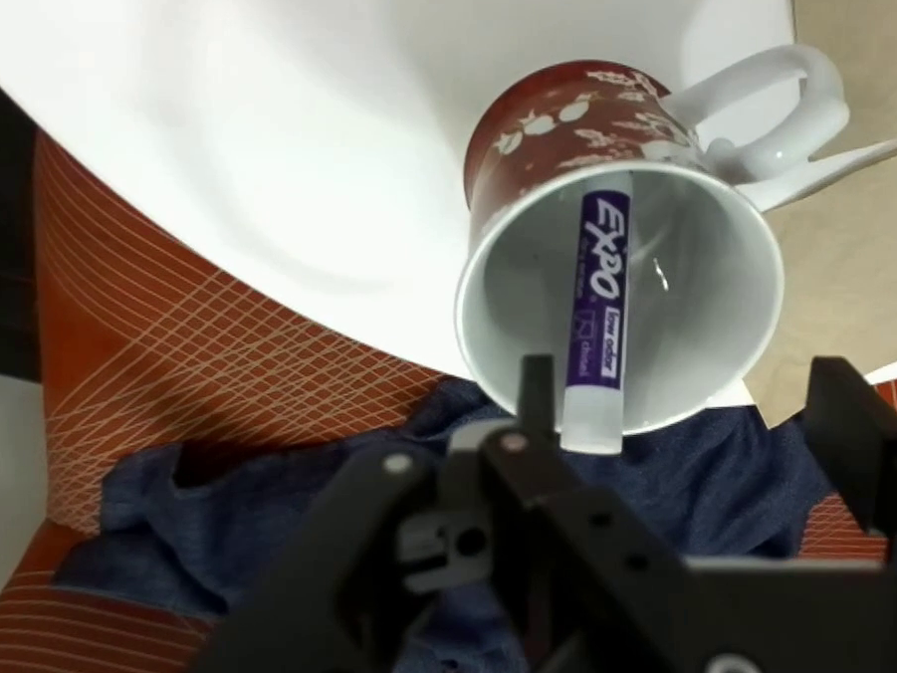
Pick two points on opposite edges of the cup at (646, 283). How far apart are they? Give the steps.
True span: about 11.7 cm
Endpoints: (637, 432), (660, 83)
Span in pixels = sqrt((660 - 637)^2 + (432 - 83)^2) = 350 px
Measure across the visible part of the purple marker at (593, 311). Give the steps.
True span: about 1.6 cm
Endpoints: (572, 311), (625, 313)
Span in pixels = sqrt((625 - 572)^2 + (313 - 311)^2) = 53 px
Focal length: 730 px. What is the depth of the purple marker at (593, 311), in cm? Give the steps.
Distance = focal length * true span / span in pixels = 730 * 1.6 / 53 = 22.0 cm
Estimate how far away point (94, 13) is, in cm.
23.1
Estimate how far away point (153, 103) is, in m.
0.25
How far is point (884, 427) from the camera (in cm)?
13.1
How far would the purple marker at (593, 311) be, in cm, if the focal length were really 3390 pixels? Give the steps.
Distance = focal length * true span / span in pixels = 3390 * 1.6 / 53 = 102.3 cm
